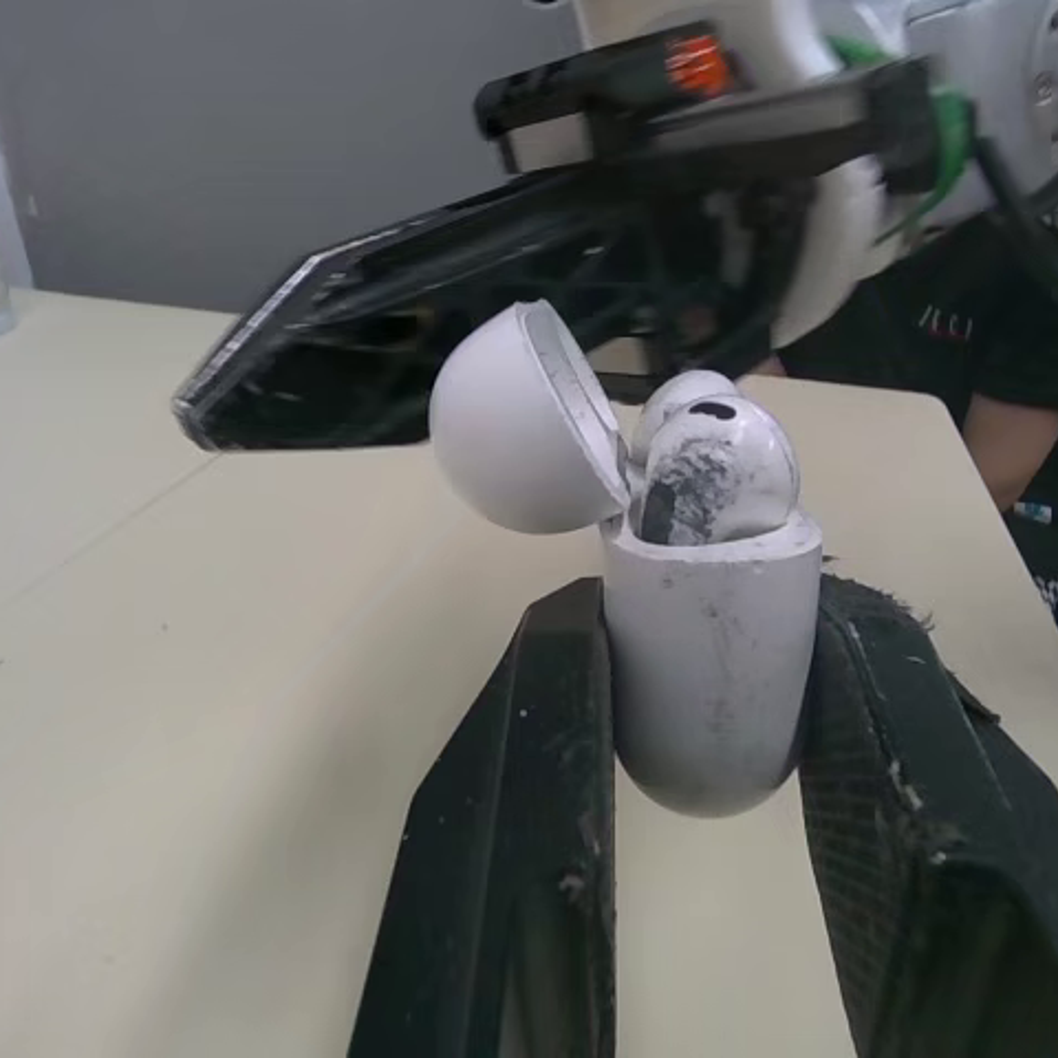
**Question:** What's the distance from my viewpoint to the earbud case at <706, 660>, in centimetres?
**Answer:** 7.5 centimetres

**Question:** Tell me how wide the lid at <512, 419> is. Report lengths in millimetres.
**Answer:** 17 millimetres

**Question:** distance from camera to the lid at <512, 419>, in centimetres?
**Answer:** 7.7 centimetres

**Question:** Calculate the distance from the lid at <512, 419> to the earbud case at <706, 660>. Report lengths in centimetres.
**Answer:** 2.7 centimetres

